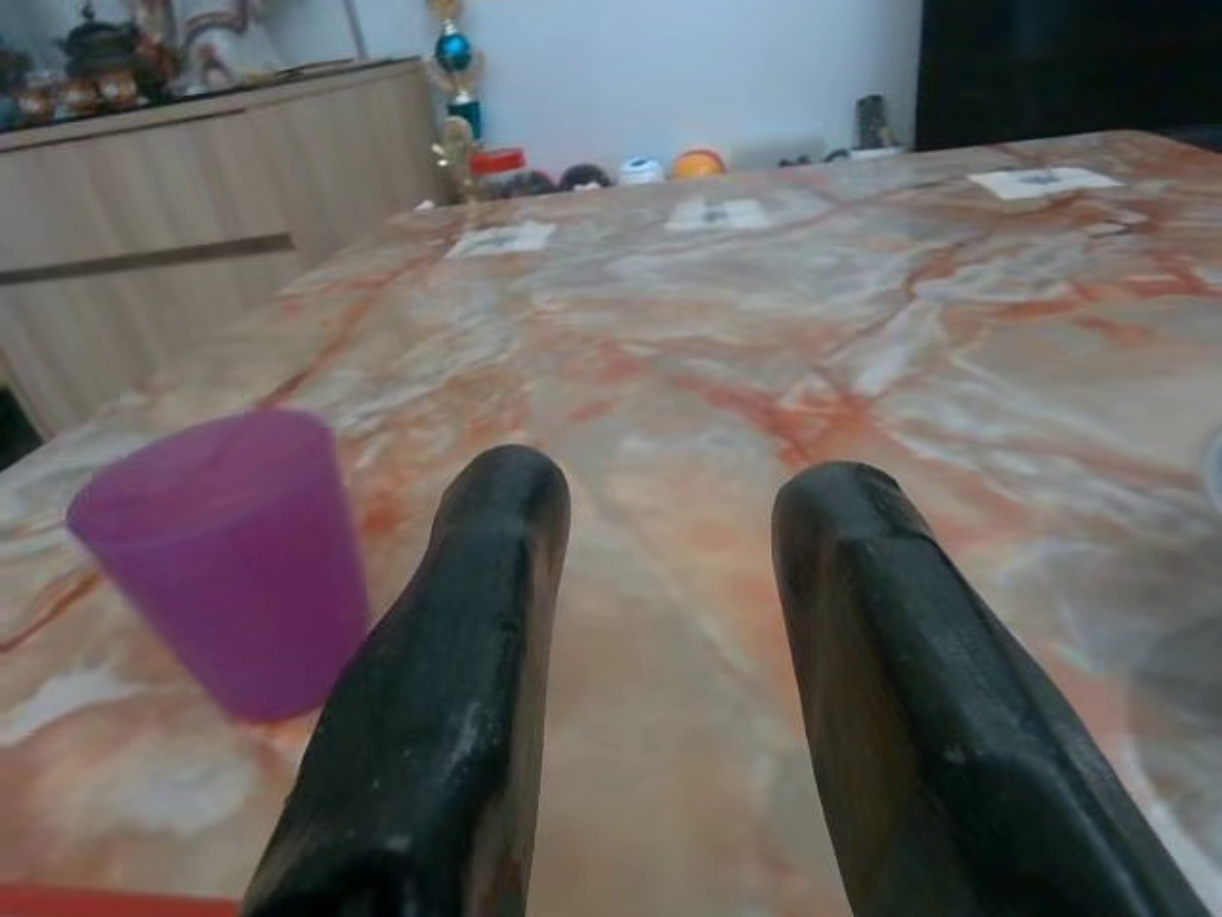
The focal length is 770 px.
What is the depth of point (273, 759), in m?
0.237
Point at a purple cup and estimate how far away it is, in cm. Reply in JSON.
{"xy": [224, 554], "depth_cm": 20.6}
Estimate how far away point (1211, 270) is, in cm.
45.9
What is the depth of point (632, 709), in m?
0.231
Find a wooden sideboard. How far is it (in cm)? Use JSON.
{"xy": [189, 190], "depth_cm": 98.6}
